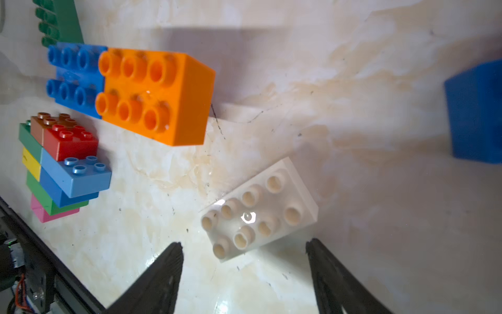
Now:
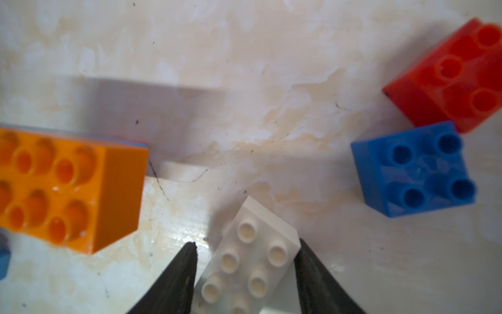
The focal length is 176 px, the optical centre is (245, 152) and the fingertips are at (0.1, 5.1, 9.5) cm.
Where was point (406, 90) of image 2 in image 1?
out of view
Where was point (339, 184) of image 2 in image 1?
[418, 131]
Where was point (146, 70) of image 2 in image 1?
[212, 15]
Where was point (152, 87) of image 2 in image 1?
[216, 31]
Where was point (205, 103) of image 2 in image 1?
[266, 43]
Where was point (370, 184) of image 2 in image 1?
[466, 127]
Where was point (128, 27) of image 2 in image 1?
out of view
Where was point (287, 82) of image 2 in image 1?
[365, 9]
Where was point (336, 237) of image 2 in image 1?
[404, 190]
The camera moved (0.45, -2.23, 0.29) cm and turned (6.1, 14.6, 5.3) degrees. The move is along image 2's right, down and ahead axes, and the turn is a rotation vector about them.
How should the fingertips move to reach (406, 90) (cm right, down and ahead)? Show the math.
In image 1: out of view, so can't triangulate
Estimated depth ≈ 8.2 cm
Right of the camera ≈ 7.5 cm
Down from the camera ≈ -2.7 cm
From the fingertips = (right, down, depth) - fingertips = (7.5, -2.7, 8.2) - (0.1, 5.1, 9.5) = (7.4, -7.8, -1.3) cm
Between the fingers? no
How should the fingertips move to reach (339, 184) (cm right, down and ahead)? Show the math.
In image 1: (418, 131)
Lens distortion: small
Corrected for the turn = (418, 131) rotated by (-6.1, -14.6, -5.3) degrees = (344, 141)
Parallax in y = 141 - 184 = -43 px
Pixels from centre = 141 - 152 = -11 px
Depth = (focal length · move down - pixels from centre · move ahead) / parallax = (176 · (-2.23) - (-11) · 0.29) / (-43) = (-392.48 - (-3.19)) / (-43) = -389.29 / (-43) = 9.1 cm
Right of the camera = (x - centre x) · depth / focal length = (339 - 245) · 9.1 / 176 = 4.9 cm
Down from the camera = (y - centre y) · depth / focal length = (184 - 152) · 9.1 / 176 = 1.7 cm
From the fingertips = (right, down, depth) - fingertips = (4.9, 1.7, 9.1) - (0.1, 5.1, 9.5) = (4.8, -3.4, -0.4) cm
Between the fingers? no
